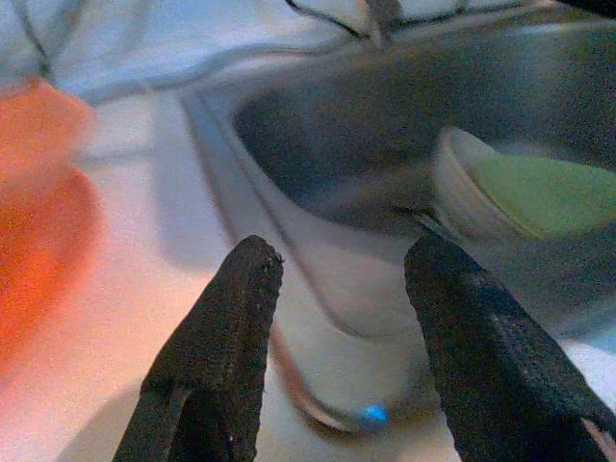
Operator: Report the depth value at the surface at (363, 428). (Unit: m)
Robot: 0.100 metres
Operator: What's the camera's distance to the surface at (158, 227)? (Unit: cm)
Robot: 19.9 centimetres
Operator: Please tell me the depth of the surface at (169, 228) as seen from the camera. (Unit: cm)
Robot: 19.7 centimetres
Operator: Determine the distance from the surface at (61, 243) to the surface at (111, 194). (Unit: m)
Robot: 0.049 metres
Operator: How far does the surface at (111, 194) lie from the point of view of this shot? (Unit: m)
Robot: 0.236 metres
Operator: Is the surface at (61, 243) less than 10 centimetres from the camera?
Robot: No
